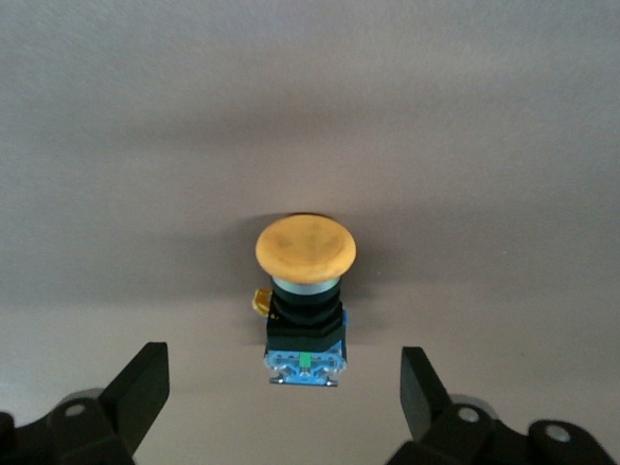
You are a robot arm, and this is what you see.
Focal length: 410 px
Operator: Up or down relative to the camera picture to get the arm pointing at the button @ (302, 286)?
Robot: up
Operator: The button @ (302, 286) is how far from the camera in mm?
Robot: 155 millimeters
